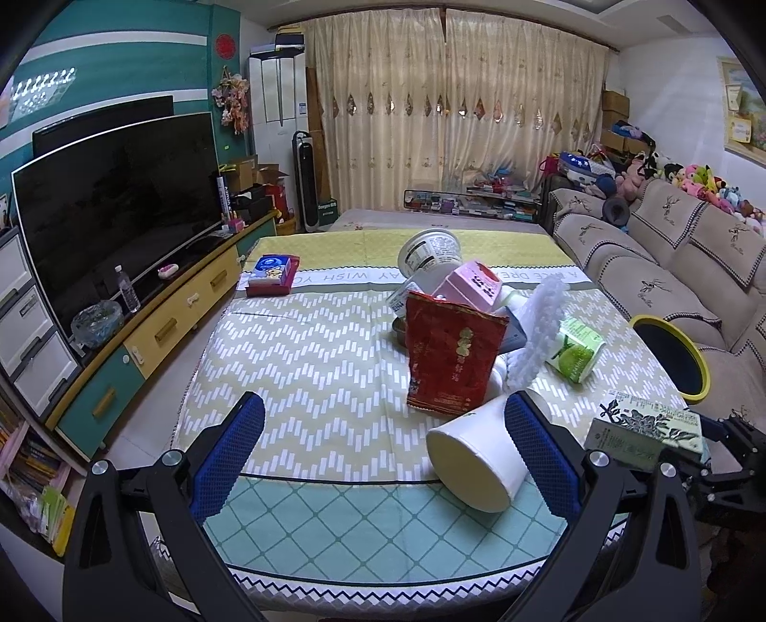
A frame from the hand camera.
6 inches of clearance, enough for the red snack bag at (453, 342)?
yep
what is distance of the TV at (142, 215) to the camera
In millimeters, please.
1220 millimeters
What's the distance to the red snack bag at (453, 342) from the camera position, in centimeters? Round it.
23 centimeters
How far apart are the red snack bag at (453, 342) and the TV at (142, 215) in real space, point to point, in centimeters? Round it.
185 centimeters
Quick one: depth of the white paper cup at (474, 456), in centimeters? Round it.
17 centimeters
